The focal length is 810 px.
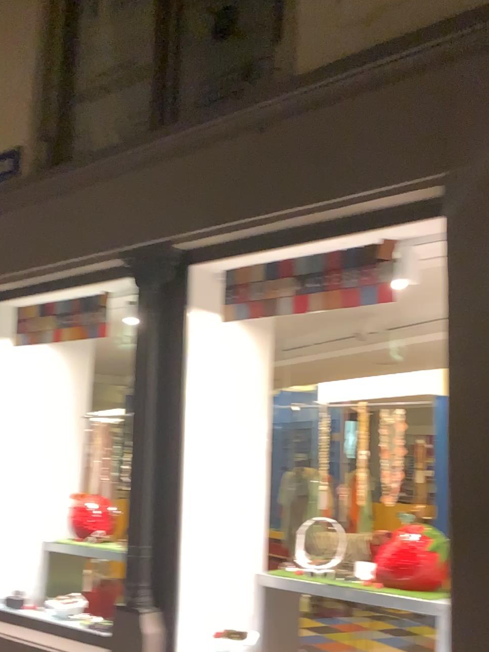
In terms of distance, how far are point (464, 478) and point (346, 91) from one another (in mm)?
1812

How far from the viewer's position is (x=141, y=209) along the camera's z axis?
459 centimetres

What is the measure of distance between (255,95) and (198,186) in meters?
0.56

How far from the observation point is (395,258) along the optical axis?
3.80 metres

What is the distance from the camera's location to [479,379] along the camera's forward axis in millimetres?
3089

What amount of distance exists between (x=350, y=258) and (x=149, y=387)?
137 centimetres

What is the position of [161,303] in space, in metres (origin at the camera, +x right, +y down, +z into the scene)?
(-0.47, -0.12, 4.57)

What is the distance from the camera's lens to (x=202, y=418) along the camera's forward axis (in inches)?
184

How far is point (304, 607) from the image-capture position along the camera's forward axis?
4269mm

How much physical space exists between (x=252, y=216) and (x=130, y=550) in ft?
6.35

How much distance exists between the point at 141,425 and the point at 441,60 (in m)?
2.45

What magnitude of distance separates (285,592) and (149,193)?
91.8 inches

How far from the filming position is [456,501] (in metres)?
3.06

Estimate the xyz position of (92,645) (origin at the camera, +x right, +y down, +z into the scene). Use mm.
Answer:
(-873, 1834, 4615)

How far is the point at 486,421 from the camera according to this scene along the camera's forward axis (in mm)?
3040

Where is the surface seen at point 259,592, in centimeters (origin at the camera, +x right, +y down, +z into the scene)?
(8, 151, 455)

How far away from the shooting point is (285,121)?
3932mm

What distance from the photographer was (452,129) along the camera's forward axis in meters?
3.31
